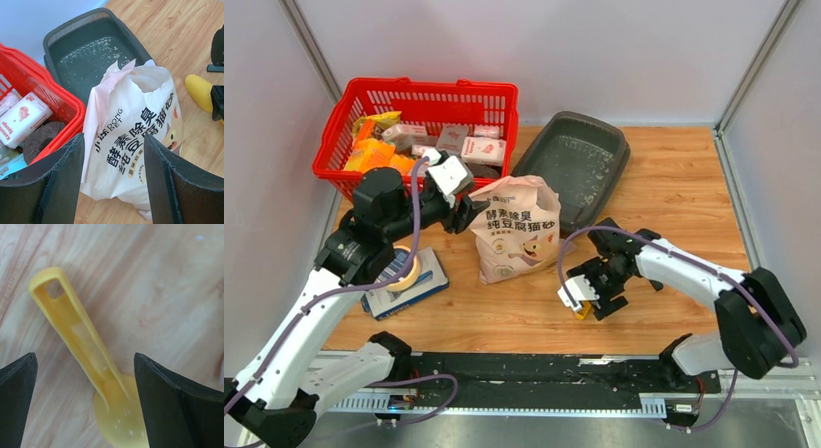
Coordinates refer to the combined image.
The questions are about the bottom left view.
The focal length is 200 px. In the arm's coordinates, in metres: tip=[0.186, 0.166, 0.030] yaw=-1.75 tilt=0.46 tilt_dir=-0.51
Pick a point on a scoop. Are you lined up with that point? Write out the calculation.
Scoop: at (76, 331)
Spot straight below the gripper: (77, 359)
Error right in the image ≈ 0.001 m
Error up in the image ≈ 0.014 m
Image right, in the arm's axes = (cos(yaw), sin(yaw)) = (cos(-1.75), sin(-1.75)) = (-0.178, -0.984)
Image up, in the arm's axes = (-sin(yaw), cos(yaw)) = (0.984, -0.178)
Move = error right · image right + error up · image up = 0.001 · (-0.178, -0.984) + 0.014 · (0.984, -0.178) = (0.014, -0.003) m
Goal = tip + move = (0.186, 0.166) + (0.014, -0.003) = (0.200, 0.163) m
Distance to move = √(0.014² + (-0.003)²) = 0.014 m
Lined up (within 0.02 m)? 0.014 < 0.02, so yes
